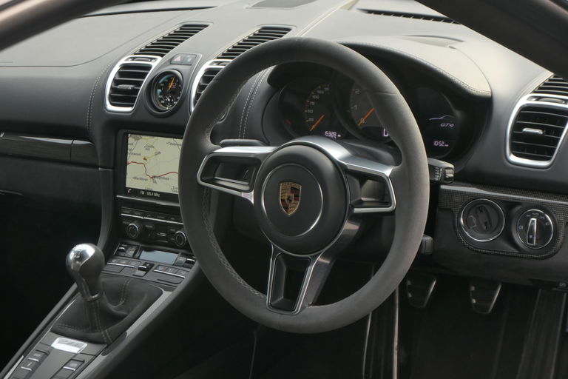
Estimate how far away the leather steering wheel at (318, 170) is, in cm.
142.0
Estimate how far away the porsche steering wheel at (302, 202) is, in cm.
142.0
